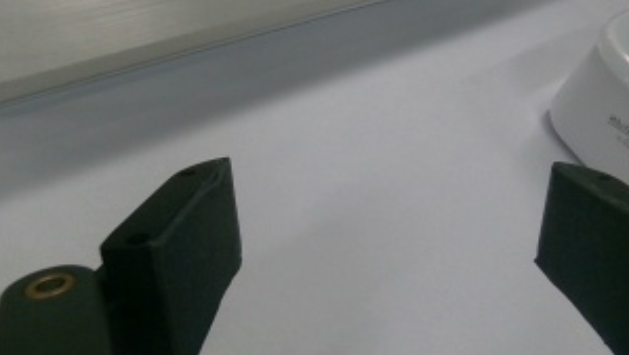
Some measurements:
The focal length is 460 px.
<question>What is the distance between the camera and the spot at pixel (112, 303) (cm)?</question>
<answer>About 7.6cm.</answer>
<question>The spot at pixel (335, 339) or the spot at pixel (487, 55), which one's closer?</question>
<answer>The spot at pixel (335, 339).</answer>
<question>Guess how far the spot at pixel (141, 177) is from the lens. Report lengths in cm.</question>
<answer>About 20.1cm.</answer>
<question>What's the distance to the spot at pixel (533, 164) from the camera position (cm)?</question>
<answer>About 24.5cm.</answer>
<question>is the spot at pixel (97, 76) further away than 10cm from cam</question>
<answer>Yes.</answer>
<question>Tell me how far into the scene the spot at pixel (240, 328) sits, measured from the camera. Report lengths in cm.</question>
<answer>About 17.0cm.</answer>
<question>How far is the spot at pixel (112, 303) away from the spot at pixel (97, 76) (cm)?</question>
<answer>About 17.3cm.</answer>
